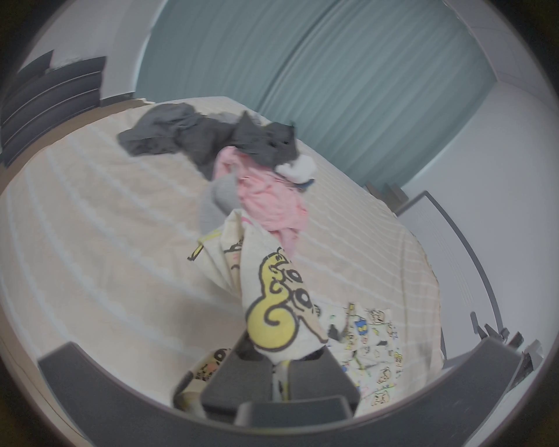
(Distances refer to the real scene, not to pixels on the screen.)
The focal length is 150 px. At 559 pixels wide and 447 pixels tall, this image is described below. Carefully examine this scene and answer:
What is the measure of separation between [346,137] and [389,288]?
4.324ft

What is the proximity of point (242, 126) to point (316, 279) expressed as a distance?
36.5 centimetres

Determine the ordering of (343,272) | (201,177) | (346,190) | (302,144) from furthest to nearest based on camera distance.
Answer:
1. (302,144)
2. (346,190)
3. (343,272)
4. (201,177)

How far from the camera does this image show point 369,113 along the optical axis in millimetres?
1030

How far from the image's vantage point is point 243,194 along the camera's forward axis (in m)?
0.264

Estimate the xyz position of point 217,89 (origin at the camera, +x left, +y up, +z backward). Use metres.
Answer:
(0.554, 1.220, -1.024)

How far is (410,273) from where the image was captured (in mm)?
645

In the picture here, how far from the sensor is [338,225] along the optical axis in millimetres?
536

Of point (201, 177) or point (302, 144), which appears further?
point (302, 144)

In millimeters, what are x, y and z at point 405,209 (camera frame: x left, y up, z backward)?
(-1330, 142, -1293)

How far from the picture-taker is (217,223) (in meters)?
0.250

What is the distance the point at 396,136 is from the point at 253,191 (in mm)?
1656

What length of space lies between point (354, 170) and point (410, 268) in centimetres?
112.7

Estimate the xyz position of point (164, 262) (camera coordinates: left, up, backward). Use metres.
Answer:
(0.169, -0.058, -0.186)

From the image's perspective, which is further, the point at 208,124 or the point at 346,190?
the point at 346,190

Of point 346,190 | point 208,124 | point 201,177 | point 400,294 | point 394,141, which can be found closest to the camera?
point 208,124

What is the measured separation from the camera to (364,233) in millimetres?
640

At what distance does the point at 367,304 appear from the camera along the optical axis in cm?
36.1

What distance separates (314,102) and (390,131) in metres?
0.771

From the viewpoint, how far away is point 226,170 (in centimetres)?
27.6

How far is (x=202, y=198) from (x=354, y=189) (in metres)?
1.081

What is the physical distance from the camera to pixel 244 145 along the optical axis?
24.1 cm

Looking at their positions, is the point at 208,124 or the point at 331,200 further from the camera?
the point at 331,200
